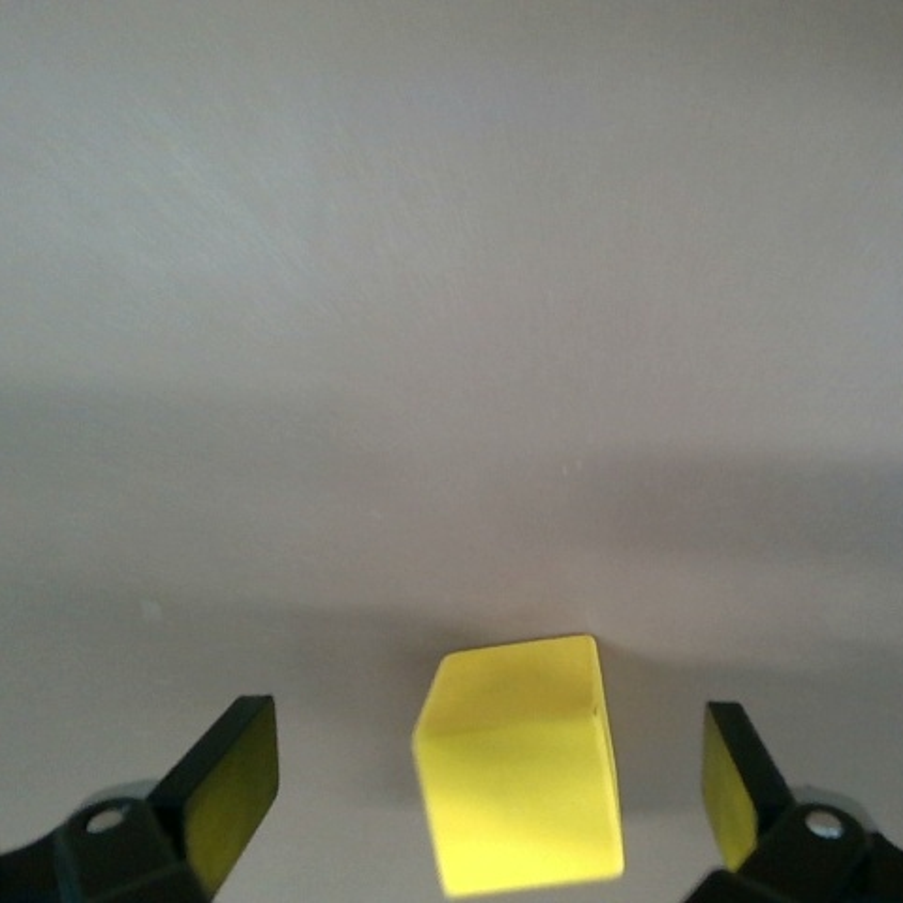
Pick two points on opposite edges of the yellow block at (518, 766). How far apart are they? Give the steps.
Physical span: about 5.0 cm
Endpoints: (419, 781), (611, 753)
Span in the image = sqrt((611 - 419)^2 + (781 - 753)^2) = 194 px
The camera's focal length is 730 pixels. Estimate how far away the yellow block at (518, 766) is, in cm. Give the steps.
Distance = focal length * physical span / span in the image = 730 * 5.0 / 194 = 18.8 cm
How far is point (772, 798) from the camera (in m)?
0.114
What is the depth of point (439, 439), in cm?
22.8
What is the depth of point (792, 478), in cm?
22.6
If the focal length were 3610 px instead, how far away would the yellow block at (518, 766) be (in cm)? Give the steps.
Distance = focal length * physical span / span in the image = 3610 * 5.0 / 194 = 93.0 cm
